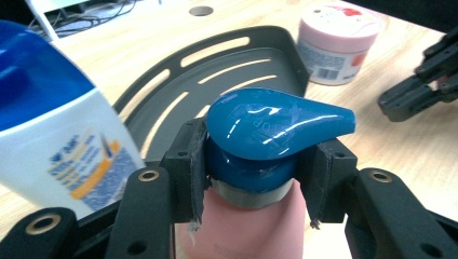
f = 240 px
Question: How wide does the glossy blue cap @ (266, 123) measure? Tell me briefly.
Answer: 2.4cm, roughly.

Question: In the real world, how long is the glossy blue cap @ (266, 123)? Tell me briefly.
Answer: Roughly 5.1cm.

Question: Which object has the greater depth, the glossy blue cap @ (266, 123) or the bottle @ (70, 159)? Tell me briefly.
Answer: The bottle is farther.

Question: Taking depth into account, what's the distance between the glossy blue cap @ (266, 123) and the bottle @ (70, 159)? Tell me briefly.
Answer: approx 9.0cm

